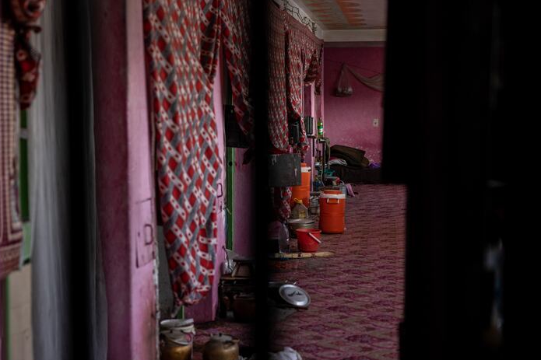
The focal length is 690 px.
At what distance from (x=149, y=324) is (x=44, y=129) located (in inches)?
51.6

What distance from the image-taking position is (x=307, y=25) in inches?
425

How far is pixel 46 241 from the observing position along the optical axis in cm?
262

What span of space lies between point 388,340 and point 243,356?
94 centimetres

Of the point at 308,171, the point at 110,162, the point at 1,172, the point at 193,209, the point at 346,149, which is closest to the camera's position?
the point at 1,172

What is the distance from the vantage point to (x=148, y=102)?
353 cm

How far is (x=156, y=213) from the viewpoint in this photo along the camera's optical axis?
3731mm

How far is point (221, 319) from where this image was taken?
4887 millimetres

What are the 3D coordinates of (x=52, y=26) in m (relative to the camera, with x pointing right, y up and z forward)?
(-0.84, 0.60, 2.67)

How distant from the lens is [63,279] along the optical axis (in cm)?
275

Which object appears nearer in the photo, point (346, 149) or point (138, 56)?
point (138, 56)

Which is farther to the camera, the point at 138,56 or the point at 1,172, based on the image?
the point at 138,56

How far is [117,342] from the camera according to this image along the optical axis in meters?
3.23

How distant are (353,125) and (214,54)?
10488mm

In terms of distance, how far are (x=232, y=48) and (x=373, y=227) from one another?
438 cm

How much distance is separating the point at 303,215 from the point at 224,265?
2.88 m

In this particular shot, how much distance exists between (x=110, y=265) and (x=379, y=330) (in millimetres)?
2053

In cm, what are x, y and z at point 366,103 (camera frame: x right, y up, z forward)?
(198, 159, 1442)

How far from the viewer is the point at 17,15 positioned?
2.23 m

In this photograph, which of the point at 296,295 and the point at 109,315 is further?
the point at 296,295

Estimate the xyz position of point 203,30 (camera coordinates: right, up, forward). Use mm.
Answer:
(-415, 926, 4298)

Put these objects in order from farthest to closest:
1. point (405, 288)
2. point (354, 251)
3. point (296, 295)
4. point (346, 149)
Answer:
point (346, 149), point (354, 251), point (296, 295), point (405, 288)

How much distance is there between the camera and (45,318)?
8.56ft
